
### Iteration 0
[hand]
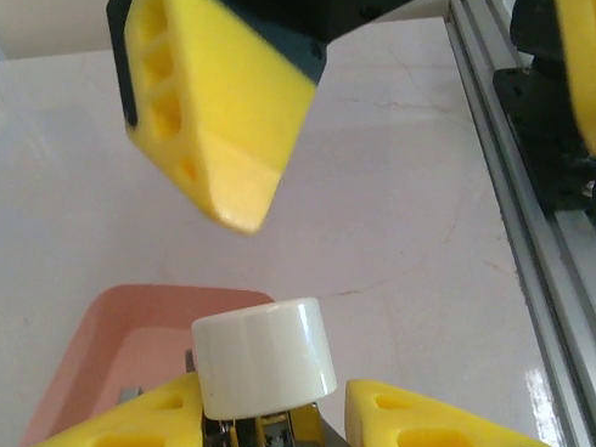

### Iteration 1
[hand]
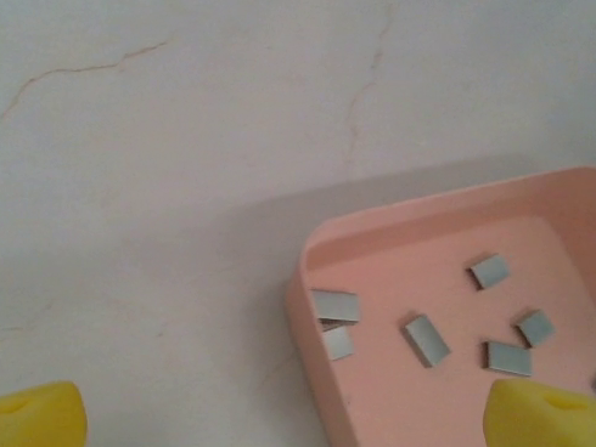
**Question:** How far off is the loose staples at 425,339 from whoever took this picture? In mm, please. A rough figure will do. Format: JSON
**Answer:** {"answer_mm": 211}

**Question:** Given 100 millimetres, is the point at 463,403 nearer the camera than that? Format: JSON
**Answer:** {"answer": false}

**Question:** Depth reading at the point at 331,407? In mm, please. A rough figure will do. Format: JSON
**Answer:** {"answer_mm": 168}

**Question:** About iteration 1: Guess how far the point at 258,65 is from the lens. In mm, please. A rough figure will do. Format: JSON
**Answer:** {"answer_mm": 254}

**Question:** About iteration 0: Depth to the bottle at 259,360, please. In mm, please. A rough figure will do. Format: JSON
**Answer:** {"answer_mm": 70}

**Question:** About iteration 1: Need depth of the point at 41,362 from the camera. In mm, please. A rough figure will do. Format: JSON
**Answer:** {"answer_mm": 166}

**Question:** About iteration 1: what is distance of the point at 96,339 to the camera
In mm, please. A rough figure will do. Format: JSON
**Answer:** {"answer_mm": 175}

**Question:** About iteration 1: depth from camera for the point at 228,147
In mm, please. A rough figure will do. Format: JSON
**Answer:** {"answer_mm": 228}

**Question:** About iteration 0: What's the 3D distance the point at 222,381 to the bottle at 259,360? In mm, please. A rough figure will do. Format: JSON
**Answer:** {"answer_mm": 7}

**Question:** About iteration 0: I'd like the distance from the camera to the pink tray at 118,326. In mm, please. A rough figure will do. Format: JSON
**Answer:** {"answer_mm": 328}

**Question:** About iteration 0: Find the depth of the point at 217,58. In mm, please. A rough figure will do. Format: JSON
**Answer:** {"answer_mm": 110}

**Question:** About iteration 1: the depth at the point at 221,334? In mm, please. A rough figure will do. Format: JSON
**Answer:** {"answer_mm": 190}

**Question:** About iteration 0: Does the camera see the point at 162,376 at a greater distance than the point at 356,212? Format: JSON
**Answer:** {"answer": false}

